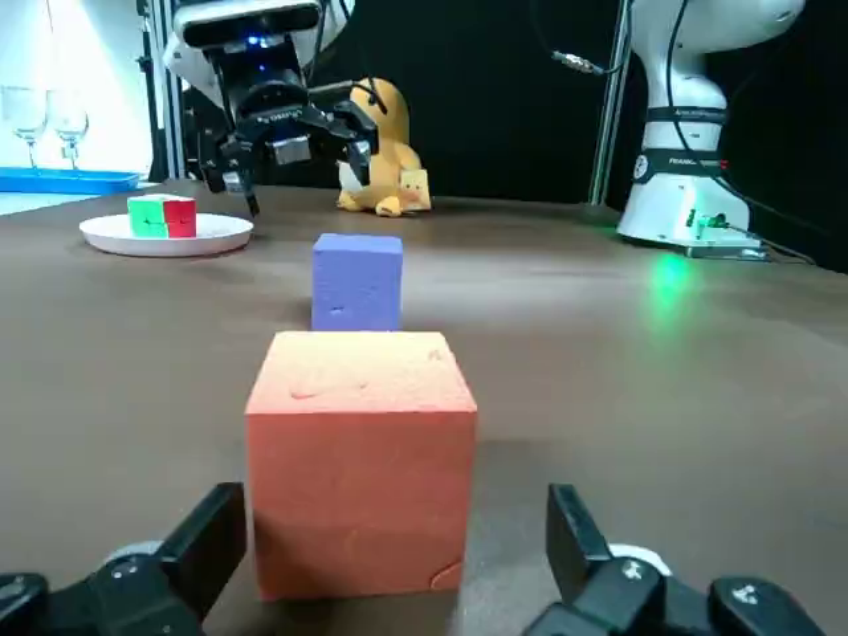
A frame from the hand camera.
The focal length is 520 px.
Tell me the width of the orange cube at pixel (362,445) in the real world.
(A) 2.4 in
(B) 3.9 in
(A)
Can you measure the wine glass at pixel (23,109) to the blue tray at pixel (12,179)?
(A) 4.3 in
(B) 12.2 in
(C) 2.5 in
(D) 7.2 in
(D)
